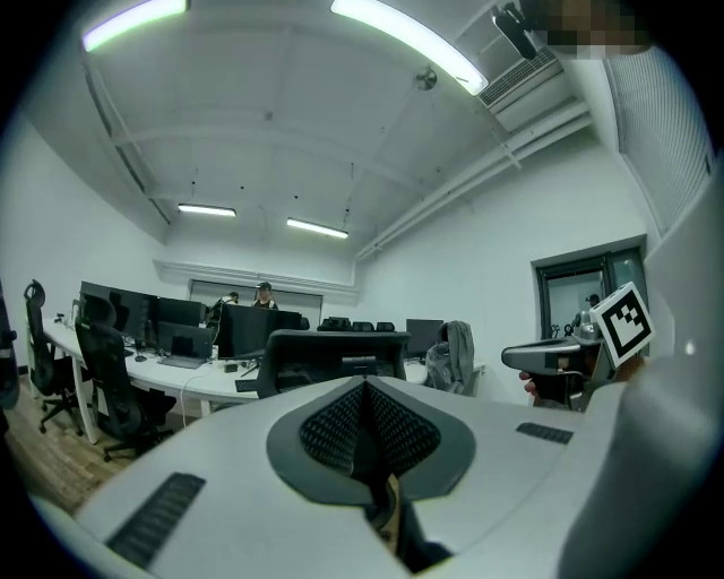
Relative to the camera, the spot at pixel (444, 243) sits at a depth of 2.5 metres.
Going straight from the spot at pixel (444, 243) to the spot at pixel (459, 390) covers 2.1 metres.
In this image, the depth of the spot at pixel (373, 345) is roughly 0.3 metres.
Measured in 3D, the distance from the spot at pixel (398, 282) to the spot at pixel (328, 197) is 2.2 metres.
